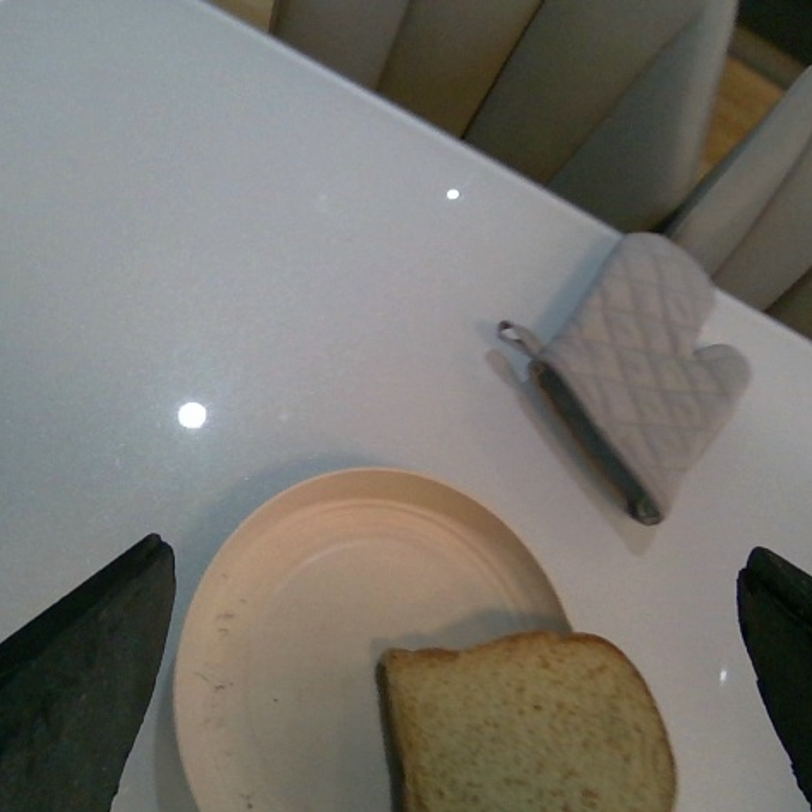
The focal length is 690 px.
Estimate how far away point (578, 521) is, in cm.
46.2
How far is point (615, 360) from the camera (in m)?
0.51
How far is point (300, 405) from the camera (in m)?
0.43
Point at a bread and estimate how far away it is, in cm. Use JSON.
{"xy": [537, 727], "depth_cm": 33.3}
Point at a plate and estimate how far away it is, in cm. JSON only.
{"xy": [365, 561], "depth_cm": 39.1}
